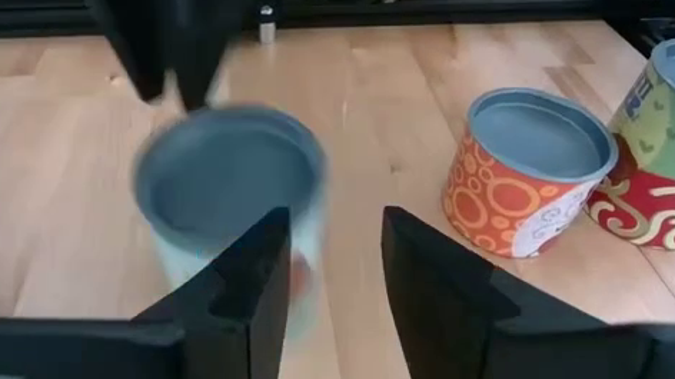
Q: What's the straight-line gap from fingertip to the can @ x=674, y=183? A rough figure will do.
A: The fingertips are 19 cm from the can @ x=674, y=183.
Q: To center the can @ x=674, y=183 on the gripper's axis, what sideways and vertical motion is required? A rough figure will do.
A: In the gripper's own frame, pointing the fingers straight at the can @ x=674, y=183 calls for a shift of 16 cm to the right and 3 cm down.
